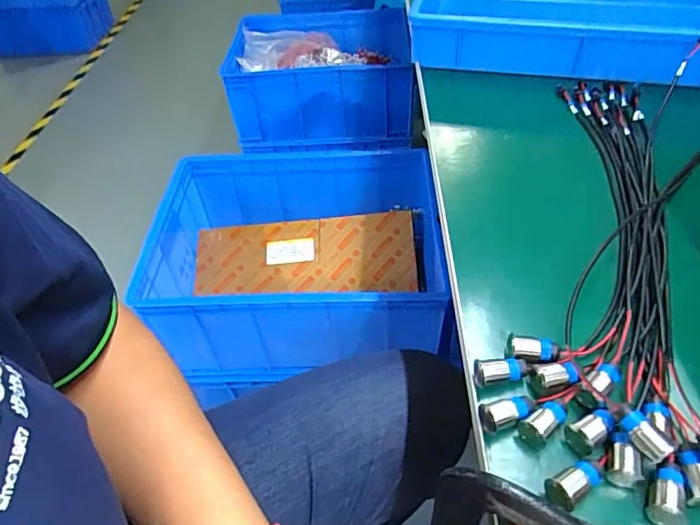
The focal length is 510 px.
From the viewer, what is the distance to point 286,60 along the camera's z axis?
158.0cm

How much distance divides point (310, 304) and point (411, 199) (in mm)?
385

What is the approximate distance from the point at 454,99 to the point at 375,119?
0.68m

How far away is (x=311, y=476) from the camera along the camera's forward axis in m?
0.50

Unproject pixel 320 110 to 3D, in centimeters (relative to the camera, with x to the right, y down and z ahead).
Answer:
(-8.3, -42.3, 142.7)

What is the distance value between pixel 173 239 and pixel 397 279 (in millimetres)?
446

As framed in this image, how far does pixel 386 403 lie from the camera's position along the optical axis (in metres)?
0.54

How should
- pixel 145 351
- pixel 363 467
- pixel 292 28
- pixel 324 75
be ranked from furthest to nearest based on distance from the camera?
1. pixel 292 28
2. pixel 324 75
3. pixel 363 467
4. pixel 145 351

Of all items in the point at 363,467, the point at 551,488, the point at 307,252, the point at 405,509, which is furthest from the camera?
the point at 307,252

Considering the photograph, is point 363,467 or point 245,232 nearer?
point 363,467

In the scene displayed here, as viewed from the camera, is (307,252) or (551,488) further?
(307,252)

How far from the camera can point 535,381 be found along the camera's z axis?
36.5 cm

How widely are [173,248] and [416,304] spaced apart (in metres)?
0.49

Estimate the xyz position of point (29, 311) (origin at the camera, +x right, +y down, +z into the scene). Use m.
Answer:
(-0.151, 0.023, 0.241)

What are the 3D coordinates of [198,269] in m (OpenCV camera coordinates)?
(-0.316, 0.014, 1.066)

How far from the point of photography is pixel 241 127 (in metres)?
1.46

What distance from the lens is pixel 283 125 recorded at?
146.7 centimetres

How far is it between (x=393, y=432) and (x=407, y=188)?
64.3 centimetres

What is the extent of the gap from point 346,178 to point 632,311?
0.76m

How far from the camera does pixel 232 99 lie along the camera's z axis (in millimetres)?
1417

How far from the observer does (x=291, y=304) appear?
81.9cm

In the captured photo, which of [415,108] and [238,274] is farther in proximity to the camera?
[415,108]

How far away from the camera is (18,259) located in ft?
0.75
